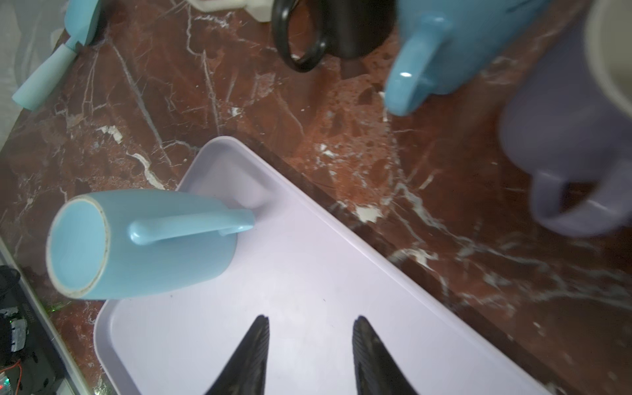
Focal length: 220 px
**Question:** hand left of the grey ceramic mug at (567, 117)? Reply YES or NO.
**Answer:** YES

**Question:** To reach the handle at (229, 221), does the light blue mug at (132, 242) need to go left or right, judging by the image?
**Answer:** Right

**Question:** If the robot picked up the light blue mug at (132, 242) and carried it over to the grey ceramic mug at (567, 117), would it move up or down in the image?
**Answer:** Up

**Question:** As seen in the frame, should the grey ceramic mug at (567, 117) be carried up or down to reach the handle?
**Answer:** Down

